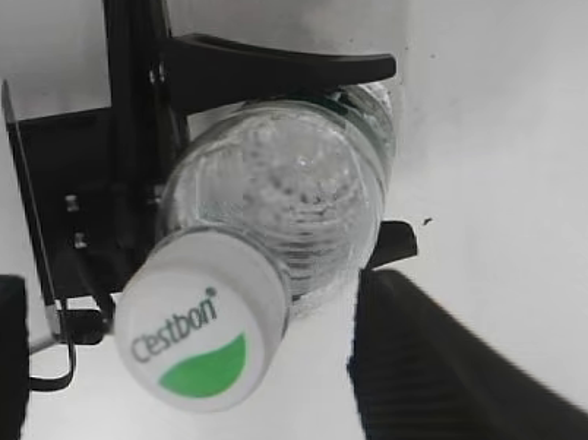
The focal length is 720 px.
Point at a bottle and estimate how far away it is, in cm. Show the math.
Pixel: (272, 205)
Endpoints: (179, 161), (329, 294)
Apparent span = sqrt((329 - 179)**2 + (294 - 161)**2) = 200 px
Real span ~ 5.3 cm
Depth = focal length * real span / apparent span = 720 * 5.3 / 200 = 19.1 cm
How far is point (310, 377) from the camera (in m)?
0.332
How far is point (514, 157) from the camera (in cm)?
27.2
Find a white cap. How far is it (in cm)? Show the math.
Pixel: (201, 317)
Endpoints: (161, 398), (241, 239)
Apparent span = sqrt((241 - 161)**2 + (398 - 239)**2) = 178 px
Real span ~ 3.4 cm
Depth = focal length * real span / apparent span = 720 * 3.4 / 178 = 13.8 cm
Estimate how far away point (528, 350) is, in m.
0.293
